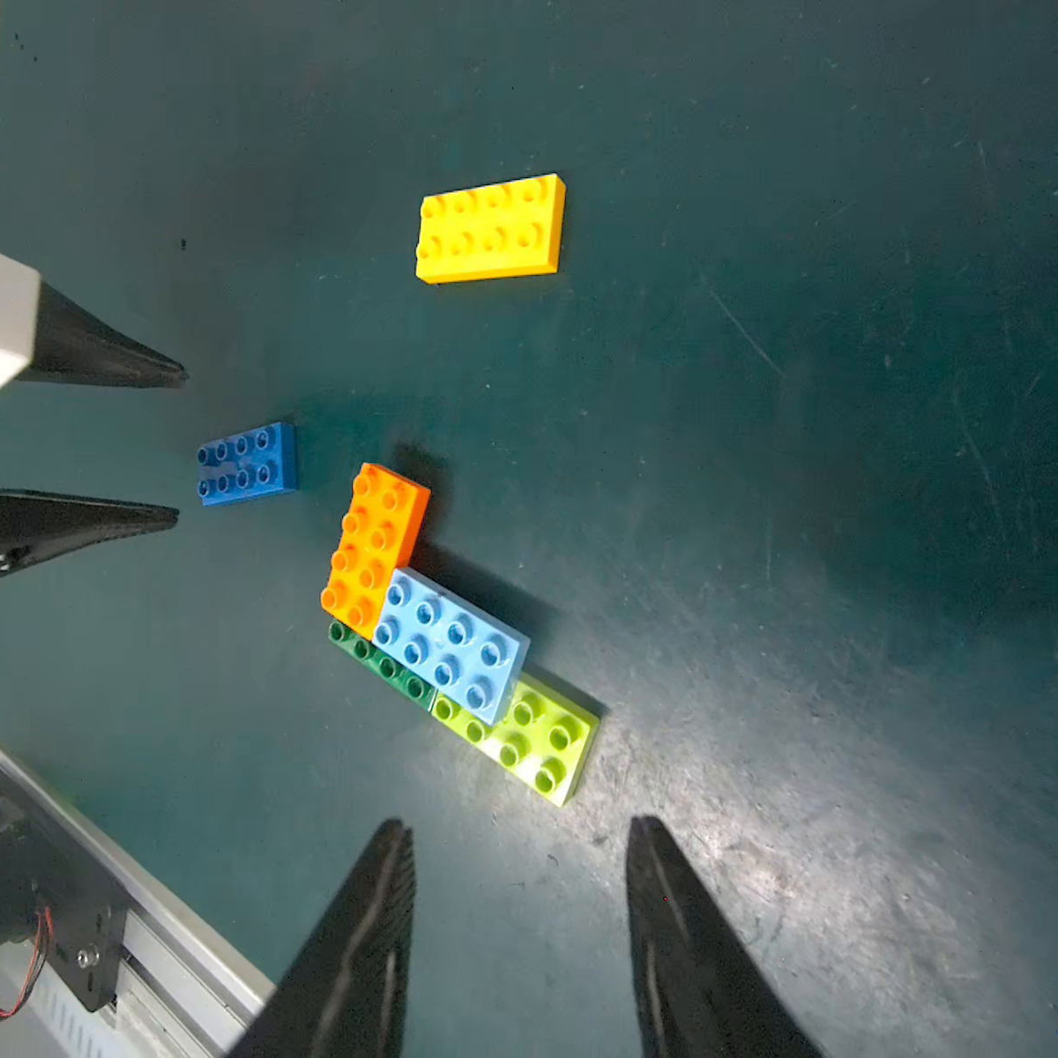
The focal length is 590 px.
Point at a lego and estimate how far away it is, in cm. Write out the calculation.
Position in the image: (487, 229)
Endpoints: (486, 186), (495, 277)
Size in the image = sqrt((495 - 486)^2 + (277 - 186)^2) = 91 px
Real size: about 3.6 cm
Depth = focal length * real size / size in the image = 590 * 3.6 / 91 = 23.3 cm
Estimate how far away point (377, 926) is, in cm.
8.3
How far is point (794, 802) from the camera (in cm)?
18.9
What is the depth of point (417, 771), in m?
0.260
